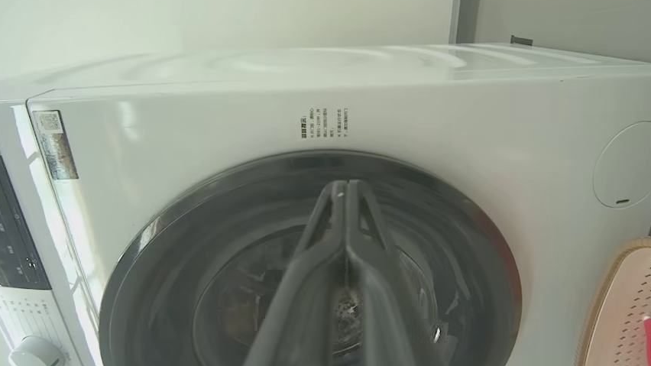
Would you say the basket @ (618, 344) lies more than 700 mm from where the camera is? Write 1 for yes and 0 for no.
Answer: 0
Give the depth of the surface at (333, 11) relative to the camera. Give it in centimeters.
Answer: It's about 90.5 cm away.
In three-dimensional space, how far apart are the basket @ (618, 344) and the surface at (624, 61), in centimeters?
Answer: Estimated: 37.5 cm.
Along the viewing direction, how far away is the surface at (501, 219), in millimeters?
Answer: The camera is 431 mm from the surface at (501, 219).
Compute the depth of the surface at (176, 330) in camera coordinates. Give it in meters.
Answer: Roughly 0.454 m.
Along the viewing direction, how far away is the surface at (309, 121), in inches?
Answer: 14.9 in from the camera.
